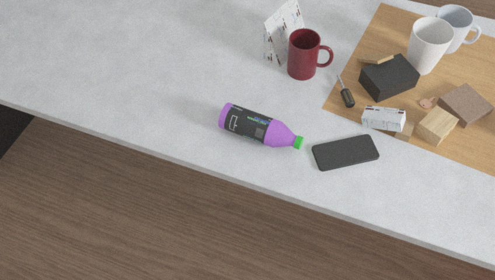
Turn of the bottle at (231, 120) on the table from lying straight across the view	25 deg
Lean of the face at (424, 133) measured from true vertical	0 deg
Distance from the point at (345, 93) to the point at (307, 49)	154 millimeters
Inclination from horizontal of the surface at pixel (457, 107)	0 deg
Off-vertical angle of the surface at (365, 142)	90 deg
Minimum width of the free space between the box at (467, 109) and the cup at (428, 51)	76 millimeters
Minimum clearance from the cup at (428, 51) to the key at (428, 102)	72 millimeters
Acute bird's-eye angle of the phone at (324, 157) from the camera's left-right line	13 deg
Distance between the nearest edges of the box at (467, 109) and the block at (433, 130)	20 millimeters
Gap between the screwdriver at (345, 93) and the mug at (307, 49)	33 millimeters
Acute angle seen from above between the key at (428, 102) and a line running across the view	37 deg
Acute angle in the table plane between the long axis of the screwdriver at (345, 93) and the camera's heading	10 deg
